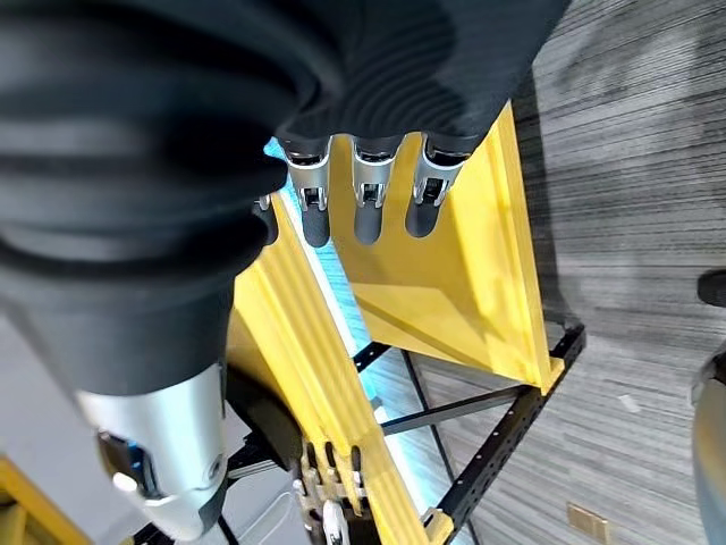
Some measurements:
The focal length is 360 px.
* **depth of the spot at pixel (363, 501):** 0.33 m.
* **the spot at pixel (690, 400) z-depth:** 0.62 m.
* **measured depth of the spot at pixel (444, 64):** 0.07 m.
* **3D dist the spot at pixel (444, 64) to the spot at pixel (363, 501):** 0.35 m.
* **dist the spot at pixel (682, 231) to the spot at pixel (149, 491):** 0.70 m.
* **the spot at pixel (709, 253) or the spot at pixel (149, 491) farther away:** The spot at pixel (709, 253).
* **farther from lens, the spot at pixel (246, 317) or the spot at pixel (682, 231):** The spot at pixel (682, 231).
